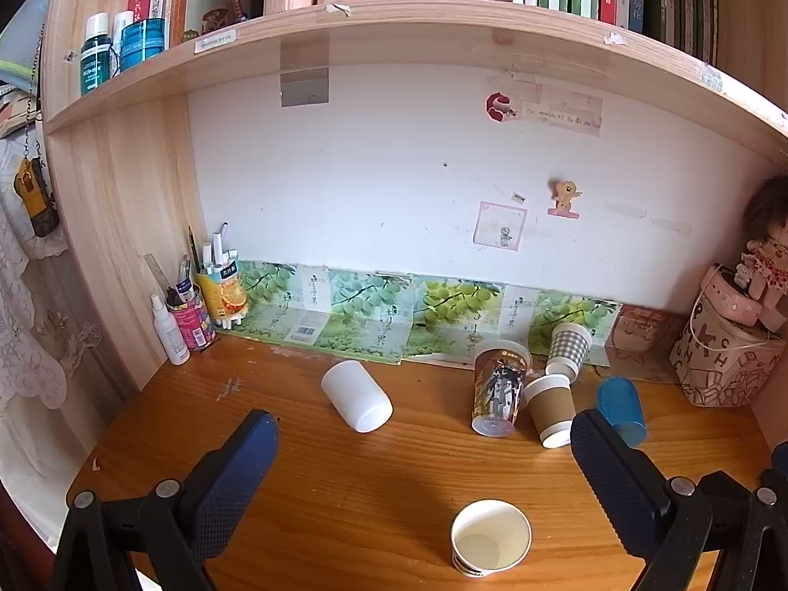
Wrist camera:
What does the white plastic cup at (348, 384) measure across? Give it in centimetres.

About 6.0 cm.

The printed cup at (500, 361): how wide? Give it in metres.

About 0.061 m.

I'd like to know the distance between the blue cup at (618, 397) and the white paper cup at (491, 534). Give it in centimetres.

About 25.8 cm.

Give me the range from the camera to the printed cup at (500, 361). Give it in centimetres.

About 45.1 cm.

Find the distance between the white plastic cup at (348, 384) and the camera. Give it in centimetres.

About 43.5 cm.

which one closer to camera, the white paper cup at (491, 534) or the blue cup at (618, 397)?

The white paper cup.

